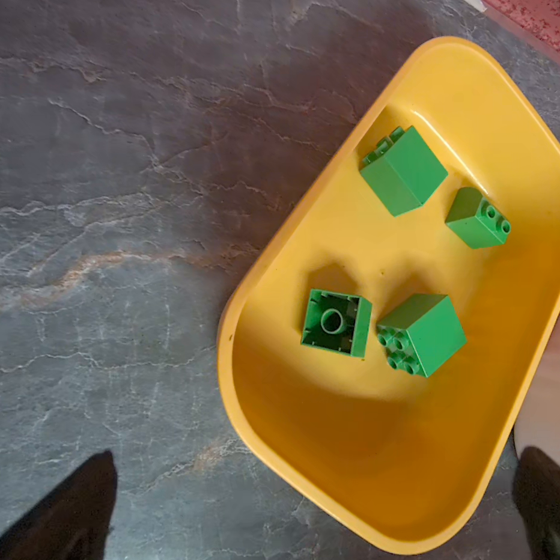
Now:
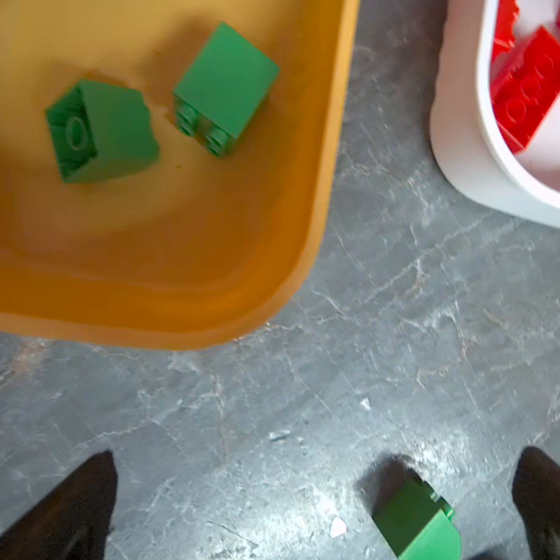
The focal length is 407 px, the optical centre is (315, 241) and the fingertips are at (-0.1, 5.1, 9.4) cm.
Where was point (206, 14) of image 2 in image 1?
[419, 260]
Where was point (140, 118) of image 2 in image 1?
[367, 323]
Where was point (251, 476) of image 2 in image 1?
out of view
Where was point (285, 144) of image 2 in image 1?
[449, 394]
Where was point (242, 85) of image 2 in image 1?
[443, 341]
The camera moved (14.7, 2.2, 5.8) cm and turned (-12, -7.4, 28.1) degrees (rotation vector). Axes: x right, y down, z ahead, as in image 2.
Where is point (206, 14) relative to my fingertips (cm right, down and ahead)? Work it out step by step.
In image 1: (419, 260)
Lens distortion: small
Without the rotation = (419, 260) rotated by (12, 7.4, -28.1) degrees = (454, 108)
Disparity in x = 454 − 206 = 248 px
Pixels from centre = 454 − 315 = 139 px
Depth = (focal length × move right − pixels from centre × move ahead) ÷ disparity = (407 × 14.7 − 139 × 5.8) ÷ 248 = (5982.9 − 806.2) ÷ 248 = 5176.7 ÷ 248 = 20.9 cm
Right of the camera ≈ -5.6 cm
Down from the camera ≈ -11.0 cm
Offset = (right, down, depth) − fingertips = (-5.6, -11.0, 20.9) − (-0.1, 5.1, 9.4) = (-5.5, -16.1, 11.5) cm
If I closed now, would that point be between the fingertips? no
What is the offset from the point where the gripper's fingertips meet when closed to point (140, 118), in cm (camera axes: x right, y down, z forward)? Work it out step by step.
In image 1: (367, 323)
Lens distortion: small
Without the rotation = (367, 323) rotated by (12, 7.4, -28.1) degrees = (431, 194)
Disparity in x = 431 − 140 = 291 px
Pixels from centre = 431 − 315 = 116 px
Depth = (focal length × move right − pixels from centre × move ahead) ÷ disparity = (407 × 14.7 − 116 × 5.8) ÷ 291 = (5982.9 − 672.8) ÷ 291 = 5310.1 ÷ 291 = 18.2 cm
Right of the camera ≈ -7.8 cm
Down from the camera ≈ -5.2 cm
Offset = (right, down, depth) − fingertips = (-7.8, -5.2, 18.2) − (-0.1, 5.1, 9.4) = (-7.7, -10.3, 8.8) cm
If I closed now, would that point be between the fingertips? no
